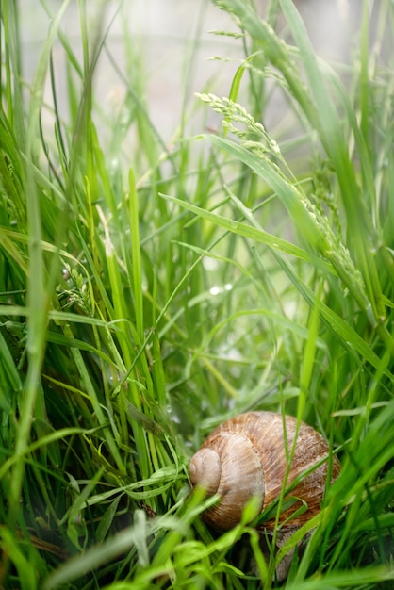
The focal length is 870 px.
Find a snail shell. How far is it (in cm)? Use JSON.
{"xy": [262, 468], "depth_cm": 23.7}
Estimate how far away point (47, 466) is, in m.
0.216
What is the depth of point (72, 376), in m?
0.224
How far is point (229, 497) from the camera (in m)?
0.228
